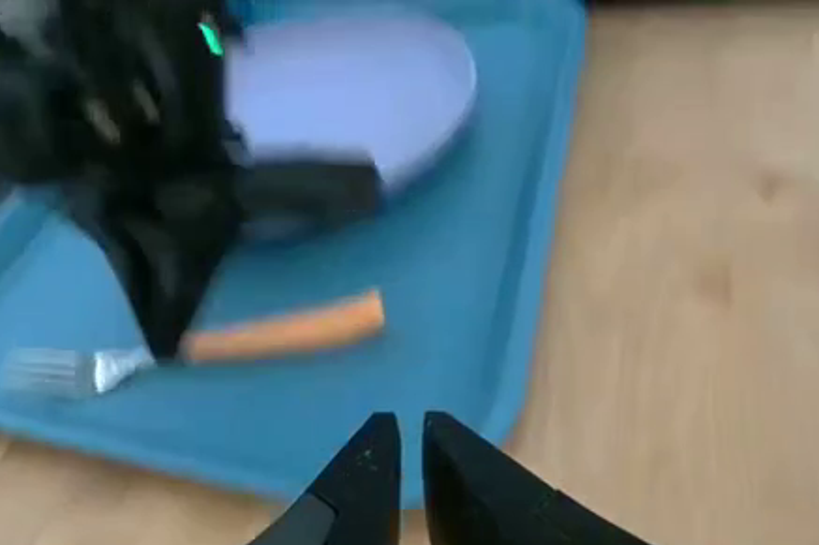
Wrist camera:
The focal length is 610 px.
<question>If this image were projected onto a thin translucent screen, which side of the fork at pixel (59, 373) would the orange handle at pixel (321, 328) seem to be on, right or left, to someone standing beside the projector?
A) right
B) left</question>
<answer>A) right</answer>
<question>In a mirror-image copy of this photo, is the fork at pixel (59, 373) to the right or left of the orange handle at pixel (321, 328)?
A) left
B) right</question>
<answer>B) right</answer>
